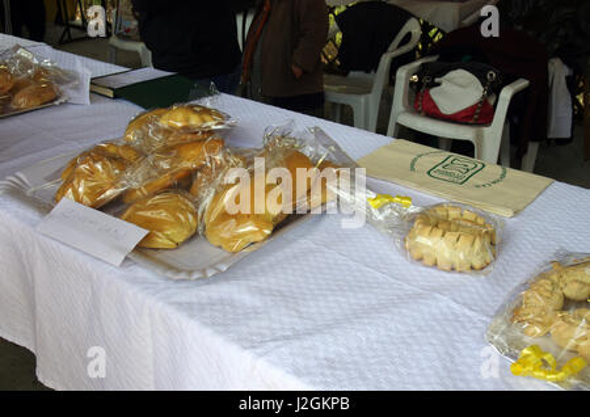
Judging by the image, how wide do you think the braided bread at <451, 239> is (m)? About 0.13 m.
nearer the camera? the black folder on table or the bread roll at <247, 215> The bread roll.
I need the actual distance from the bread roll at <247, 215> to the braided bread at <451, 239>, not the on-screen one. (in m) About 0.30 m.
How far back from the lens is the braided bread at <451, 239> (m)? About 1.27 m.
